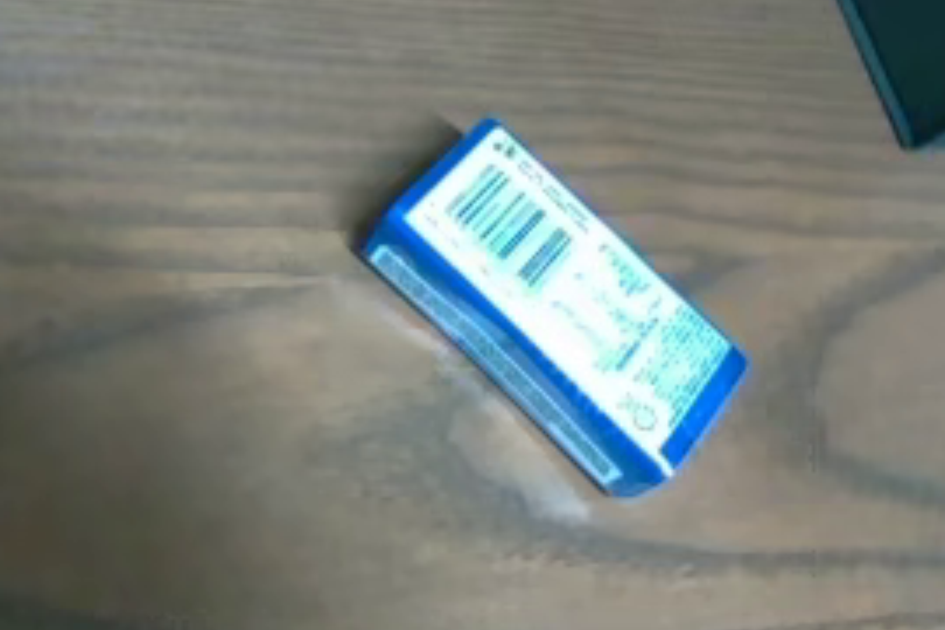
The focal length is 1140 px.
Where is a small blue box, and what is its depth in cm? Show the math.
Position in the image: (540, 292)
Endpoints: (420, 181), (694, 441)
Size in pixels = sqrt((694 - 420)^2 + (441 - 181)^2) = 378 px
Actual size ≈ 7.5 cm
Distance = focal length * actual size / size in pixels = 1140 * 7.5 / 378 = 22.6 cm
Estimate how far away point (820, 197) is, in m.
0.295
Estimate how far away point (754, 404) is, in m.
0.263
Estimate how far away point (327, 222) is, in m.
0.242
